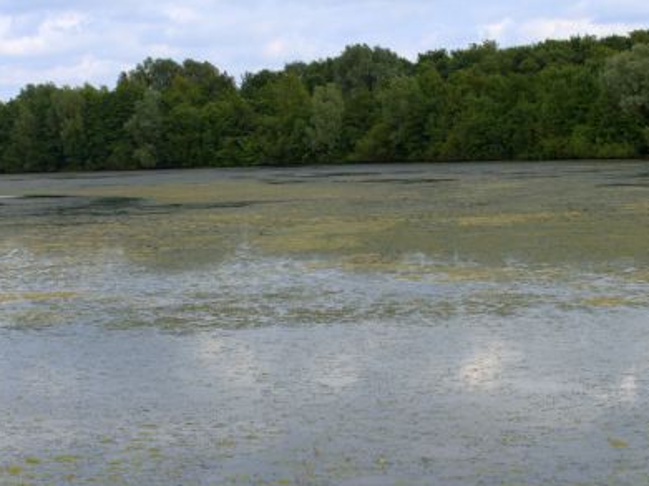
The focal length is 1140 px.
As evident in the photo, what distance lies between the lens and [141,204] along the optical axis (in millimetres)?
40232

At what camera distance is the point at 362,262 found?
752 inches

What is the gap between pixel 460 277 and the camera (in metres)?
16.7

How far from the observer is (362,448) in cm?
801

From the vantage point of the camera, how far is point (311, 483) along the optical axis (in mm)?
7233

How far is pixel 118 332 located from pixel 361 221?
1566 cm

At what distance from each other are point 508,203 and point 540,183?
11.9m

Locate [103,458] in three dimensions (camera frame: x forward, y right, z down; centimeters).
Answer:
(792, -154, 151)

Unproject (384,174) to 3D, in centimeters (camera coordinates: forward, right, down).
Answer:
(6183, 323, -369)

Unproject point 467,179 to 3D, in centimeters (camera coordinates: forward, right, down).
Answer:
(5041, 627, -278)

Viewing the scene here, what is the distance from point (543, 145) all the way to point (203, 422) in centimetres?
7186

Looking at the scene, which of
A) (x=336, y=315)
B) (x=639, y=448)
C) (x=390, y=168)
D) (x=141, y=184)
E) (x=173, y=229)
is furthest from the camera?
(x=390, y=168)

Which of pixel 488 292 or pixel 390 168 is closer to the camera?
pixel 488 292

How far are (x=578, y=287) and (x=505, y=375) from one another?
5.43m

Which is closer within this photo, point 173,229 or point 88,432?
point 88,432

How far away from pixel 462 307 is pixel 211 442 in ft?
20.6

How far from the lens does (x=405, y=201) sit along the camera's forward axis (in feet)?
117

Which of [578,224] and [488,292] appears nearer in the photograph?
[488,292]

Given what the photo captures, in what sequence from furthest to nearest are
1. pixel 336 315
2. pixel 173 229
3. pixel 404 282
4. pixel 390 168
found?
pixel 390 168
pixel 173 229
pixel 404 282
pixel 336 315

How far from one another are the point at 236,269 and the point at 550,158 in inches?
2444

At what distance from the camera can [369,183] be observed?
169 feet

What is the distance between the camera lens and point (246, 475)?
7433mm

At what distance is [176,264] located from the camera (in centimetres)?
1991
